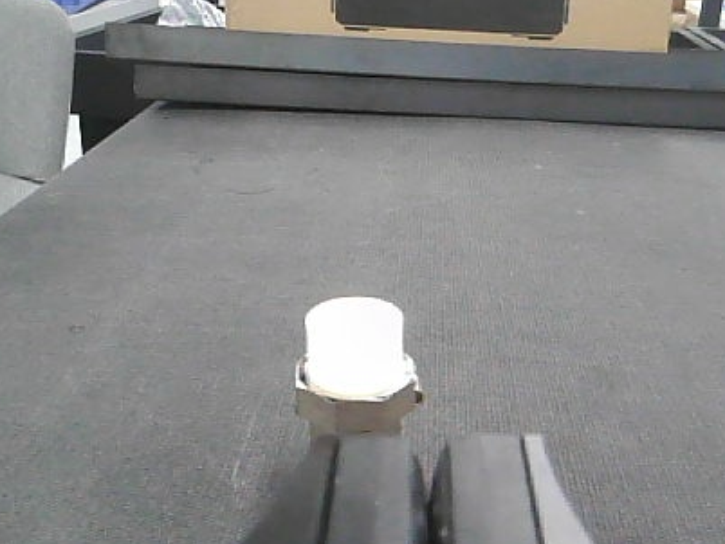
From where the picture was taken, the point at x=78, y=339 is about 48.0 cm away.
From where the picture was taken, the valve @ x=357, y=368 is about 28.8 cm away.
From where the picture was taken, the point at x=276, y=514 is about 9.2 cm away.
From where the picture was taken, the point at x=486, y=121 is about 93.5 cm away.
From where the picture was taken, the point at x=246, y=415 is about 41.4 cm away.
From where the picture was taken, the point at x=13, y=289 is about 53.9 cm away.
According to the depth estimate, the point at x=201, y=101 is 94.8 cm from the camera.
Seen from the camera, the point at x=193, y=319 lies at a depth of 50.1 cm.
